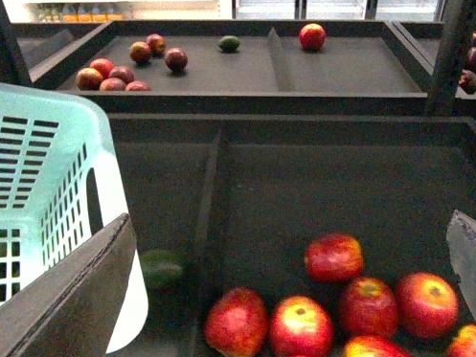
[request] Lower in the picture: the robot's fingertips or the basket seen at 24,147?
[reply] The robot's fingertips are lower in the picture.
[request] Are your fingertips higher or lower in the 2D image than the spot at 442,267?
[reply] In the 2D image, the fingertips appear higher than the spot at 442,267.
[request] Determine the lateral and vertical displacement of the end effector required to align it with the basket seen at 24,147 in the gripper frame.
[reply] To line the gripper up with the basket seen at 24,147 in its own frame, it should move 264 millimeters left and 153 millimeters down.
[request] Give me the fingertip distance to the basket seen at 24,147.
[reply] The fingertips are 418 millimeters from the basket seen at 24,147.
